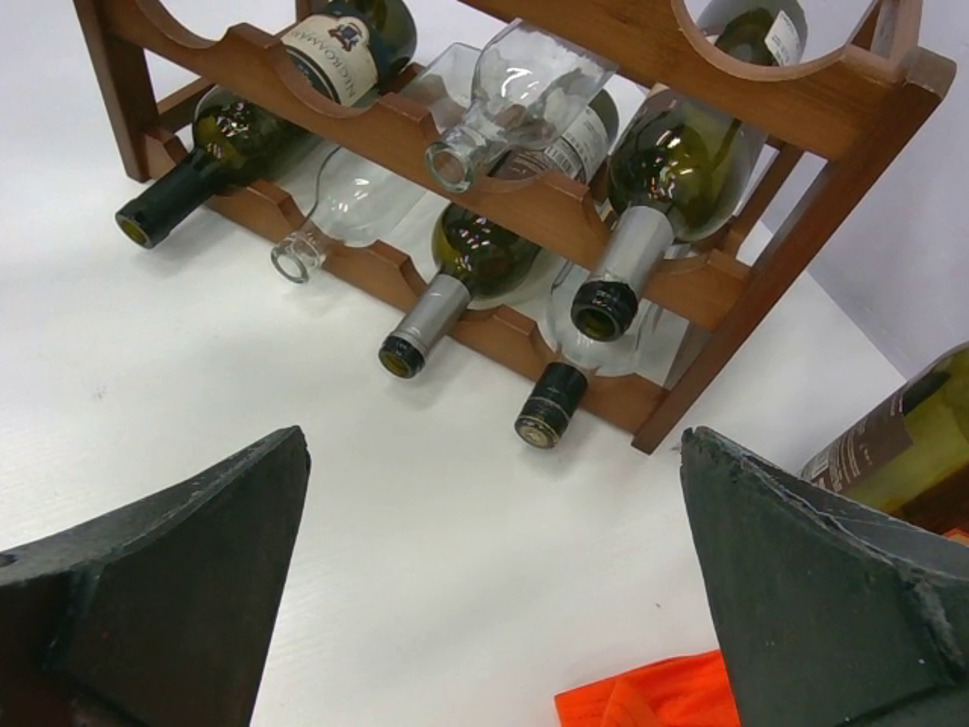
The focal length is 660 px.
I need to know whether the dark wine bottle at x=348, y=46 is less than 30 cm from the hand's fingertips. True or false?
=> false
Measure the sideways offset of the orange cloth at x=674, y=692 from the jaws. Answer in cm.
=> 9.3 right
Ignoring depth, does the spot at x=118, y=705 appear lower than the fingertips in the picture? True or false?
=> true
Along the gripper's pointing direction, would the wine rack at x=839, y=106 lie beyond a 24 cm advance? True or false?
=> false
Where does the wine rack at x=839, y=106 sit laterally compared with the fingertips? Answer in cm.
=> 13.1 right
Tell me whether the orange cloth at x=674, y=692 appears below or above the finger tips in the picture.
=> below
